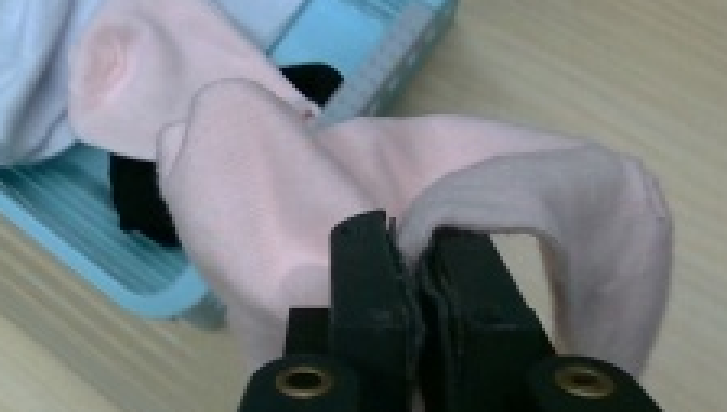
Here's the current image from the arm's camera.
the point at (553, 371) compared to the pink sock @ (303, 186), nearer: The point at (553, 371)
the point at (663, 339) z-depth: 29.1 cm
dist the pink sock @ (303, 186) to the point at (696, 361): 22.9 cm
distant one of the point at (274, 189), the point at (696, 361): The point at (696, 361)
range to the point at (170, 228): 29.2 cm
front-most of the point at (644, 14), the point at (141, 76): The point at (141, 76)
